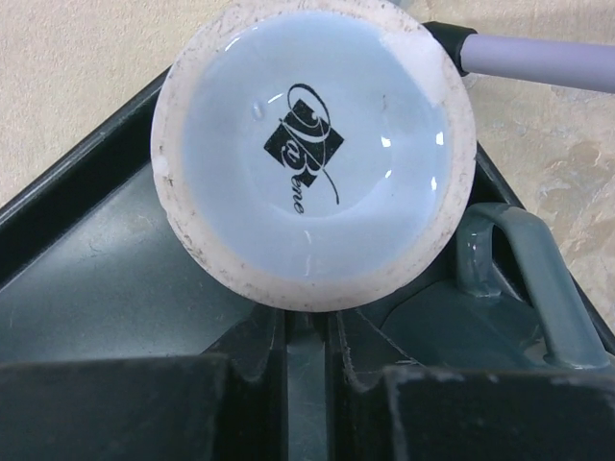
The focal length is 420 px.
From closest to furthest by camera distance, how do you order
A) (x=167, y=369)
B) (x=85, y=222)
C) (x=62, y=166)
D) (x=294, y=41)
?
1. (x=167, y=369)
2. (x=294, y=41)
3. (x=62, y=166)
4. (x=85, y=222)

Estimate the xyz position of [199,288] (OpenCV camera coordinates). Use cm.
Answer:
(-4.7, 2.5, 18.1)

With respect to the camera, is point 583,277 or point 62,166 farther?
point 583,277

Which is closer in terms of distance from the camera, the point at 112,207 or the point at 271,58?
the point at 271,58

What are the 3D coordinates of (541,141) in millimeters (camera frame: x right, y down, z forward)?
(104, -40, 184)

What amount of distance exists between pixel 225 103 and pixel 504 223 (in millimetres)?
99

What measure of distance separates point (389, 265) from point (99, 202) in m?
0.133

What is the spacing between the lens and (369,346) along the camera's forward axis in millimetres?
84

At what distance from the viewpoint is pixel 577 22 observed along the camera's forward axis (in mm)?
179

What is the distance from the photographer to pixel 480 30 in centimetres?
17.6

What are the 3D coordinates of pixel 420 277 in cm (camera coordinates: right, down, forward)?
(5.0, 2.1, 18.4)

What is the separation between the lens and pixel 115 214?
175mm

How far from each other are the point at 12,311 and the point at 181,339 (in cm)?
7.1

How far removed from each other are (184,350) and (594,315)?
6.94 inches

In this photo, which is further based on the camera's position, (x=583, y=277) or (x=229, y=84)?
(x=583, y=277)

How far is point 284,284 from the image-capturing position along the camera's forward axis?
3.67 inches

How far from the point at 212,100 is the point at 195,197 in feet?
0.073

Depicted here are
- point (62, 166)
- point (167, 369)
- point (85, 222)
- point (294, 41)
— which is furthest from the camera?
point (85, 222)

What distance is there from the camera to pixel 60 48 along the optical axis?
0.167 metres

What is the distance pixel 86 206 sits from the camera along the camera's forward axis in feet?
0.561

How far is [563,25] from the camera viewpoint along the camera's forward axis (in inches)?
7.03

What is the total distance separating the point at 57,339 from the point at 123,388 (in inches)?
6.91

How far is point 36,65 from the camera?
167 millimetres
